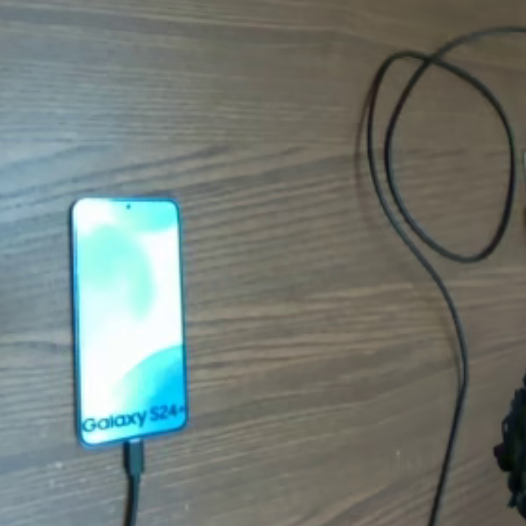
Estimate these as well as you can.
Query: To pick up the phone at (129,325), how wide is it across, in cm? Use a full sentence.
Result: Width-wise, the phone at (129,325) comes in at 7.4 cm.
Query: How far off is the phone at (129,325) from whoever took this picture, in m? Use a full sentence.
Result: From the lens, the phone at (129,325) is about 0.406 m away.
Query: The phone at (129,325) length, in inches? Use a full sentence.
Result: Based on the photo, the length of the phone at (129,325) is estimated at 6.2 in.
